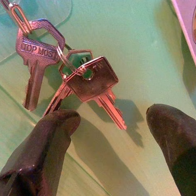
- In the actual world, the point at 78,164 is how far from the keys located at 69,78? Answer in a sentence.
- The keys located at 69,78 lie at a distance from the point at 78,164 of about 6.8 centimetres.
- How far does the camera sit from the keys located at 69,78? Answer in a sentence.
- In camera coordinates, the keys located at 69,78 have a depth of 9.1 centimetres.
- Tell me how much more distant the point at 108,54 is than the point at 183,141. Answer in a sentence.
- The point at 108,54 is more remote from the camera than the point at 183,141 by 4.5 centimetres.
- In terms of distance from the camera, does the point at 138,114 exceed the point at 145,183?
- No
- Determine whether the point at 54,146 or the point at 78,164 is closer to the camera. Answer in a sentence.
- In this photo, of the point at 54,146 and the point at 78,164, the one closer to the camera is the point at 54,146.
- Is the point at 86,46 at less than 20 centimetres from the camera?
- Yes
